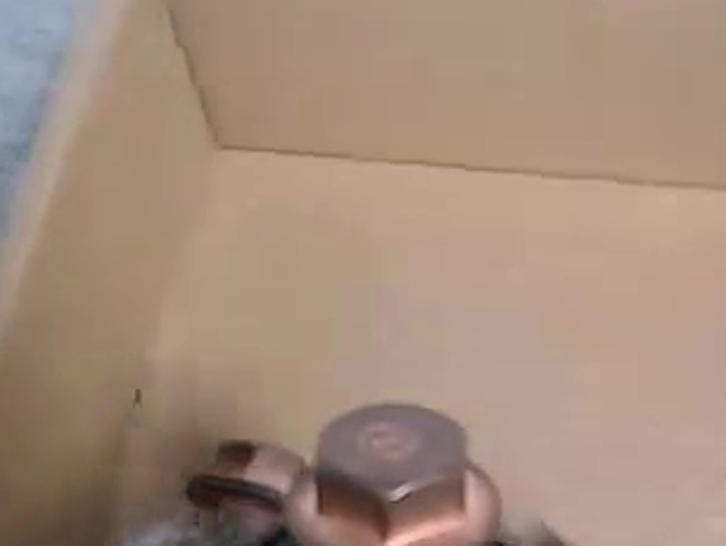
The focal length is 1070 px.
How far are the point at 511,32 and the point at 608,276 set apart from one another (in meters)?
0.05

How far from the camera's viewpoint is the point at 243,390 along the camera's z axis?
19.5 cm

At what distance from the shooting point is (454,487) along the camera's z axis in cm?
9.7

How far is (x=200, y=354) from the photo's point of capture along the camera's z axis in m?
0.20

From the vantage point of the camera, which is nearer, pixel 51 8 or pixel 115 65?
pixel 115 65

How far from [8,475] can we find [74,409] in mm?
21

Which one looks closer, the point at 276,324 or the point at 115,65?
the point at 115,65

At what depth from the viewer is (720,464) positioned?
0.18 meters

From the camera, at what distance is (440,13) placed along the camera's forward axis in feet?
0.62

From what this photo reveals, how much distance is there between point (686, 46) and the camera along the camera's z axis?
0.19 m

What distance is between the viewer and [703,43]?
0.610 ft

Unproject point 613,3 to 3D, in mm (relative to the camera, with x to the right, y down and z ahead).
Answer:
(42, -46, 182)

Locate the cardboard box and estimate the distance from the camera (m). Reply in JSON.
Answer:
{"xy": [618, 328], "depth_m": 0.199}

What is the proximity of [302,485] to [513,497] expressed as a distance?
8.5cm

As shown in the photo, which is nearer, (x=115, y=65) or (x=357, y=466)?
(x=357, y=466)

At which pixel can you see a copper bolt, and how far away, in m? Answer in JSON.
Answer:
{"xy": [387, 542], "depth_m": 0.096}

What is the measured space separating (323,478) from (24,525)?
7.0 centimetres

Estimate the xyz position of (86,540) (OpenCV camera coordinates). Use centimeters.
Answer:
(-4.4, 4.3, 17.2)

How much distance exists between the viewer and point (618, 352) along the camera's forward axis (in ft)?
0.64
